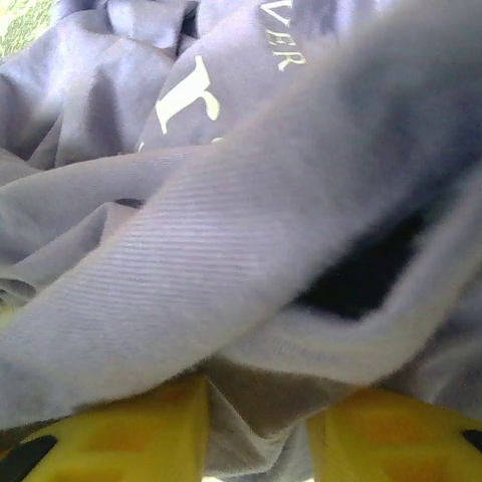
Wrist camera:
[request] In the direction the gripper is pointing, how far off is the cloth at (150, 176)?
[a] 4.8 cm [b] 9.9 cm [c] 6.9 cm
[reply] [a]
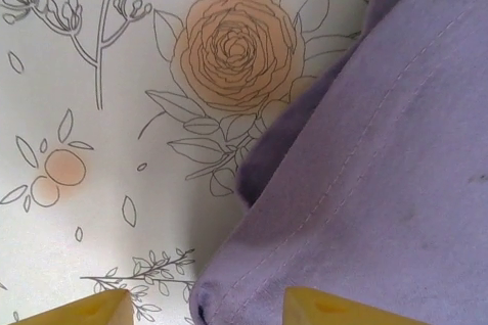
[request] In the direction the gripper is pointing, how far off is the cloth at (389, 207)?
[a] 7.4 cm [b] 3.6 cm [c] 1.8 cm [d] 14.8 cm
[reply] [b]
